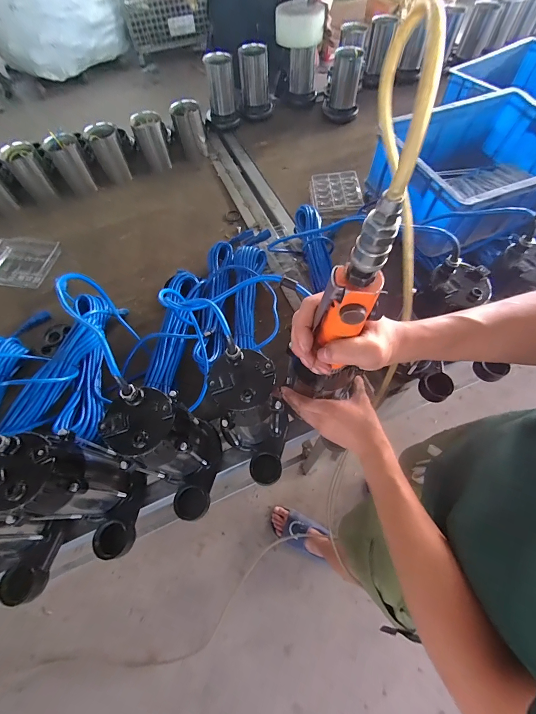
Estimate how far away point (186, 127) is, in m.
0.94
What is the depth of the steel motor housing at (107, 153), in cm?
94.2
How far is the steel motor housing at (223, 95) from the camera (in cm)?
103.3
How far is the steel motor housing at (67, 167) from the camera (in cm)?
92.6
